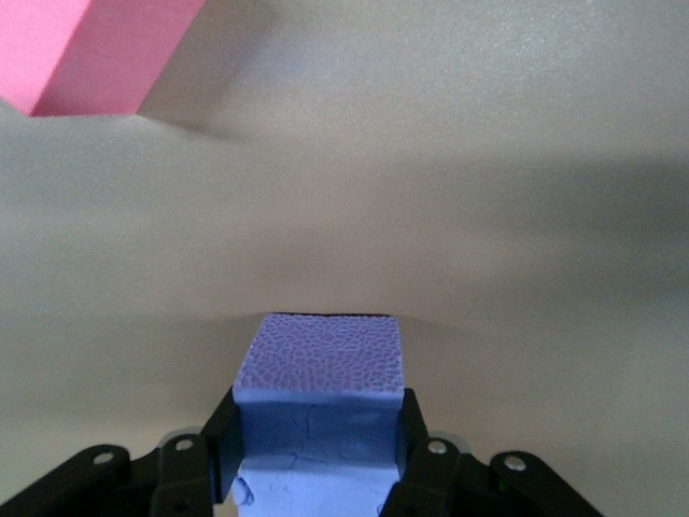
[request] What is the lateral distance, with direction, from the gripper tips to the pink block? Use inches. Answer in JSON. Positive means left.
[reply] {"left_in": 2.4}
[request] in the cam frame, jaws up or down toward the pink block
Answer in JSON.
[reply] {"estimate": "up"}
